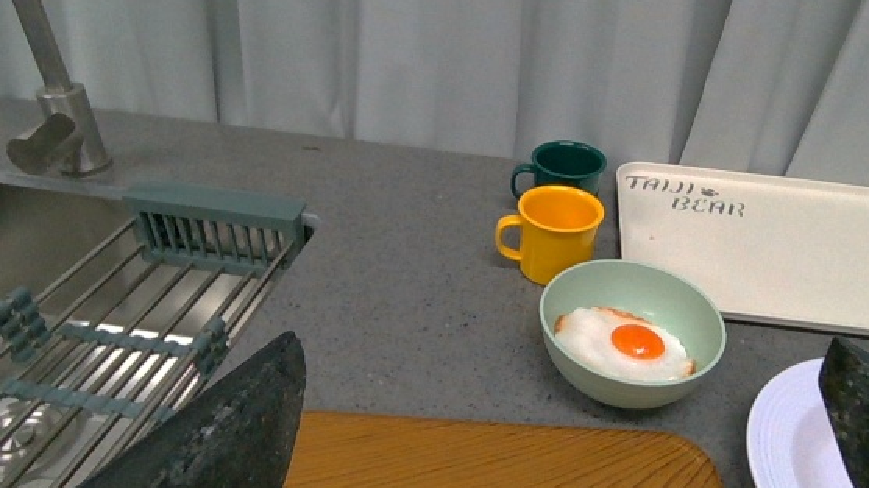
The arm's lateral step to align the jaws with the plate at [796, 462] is 0.176 m to the right.
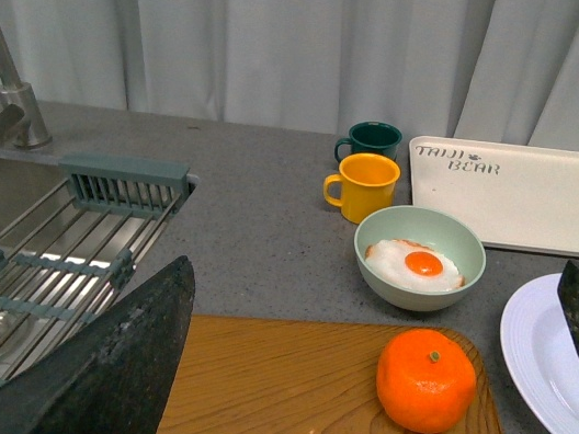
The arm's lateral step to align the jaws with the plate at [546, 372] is 0.177 m to the right.
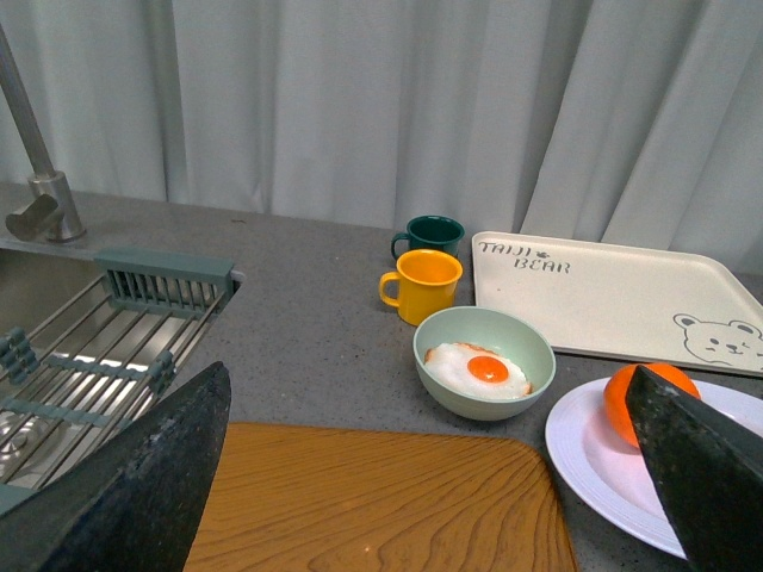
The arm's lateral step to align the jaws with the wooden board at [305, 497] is 0.067 m to the left.
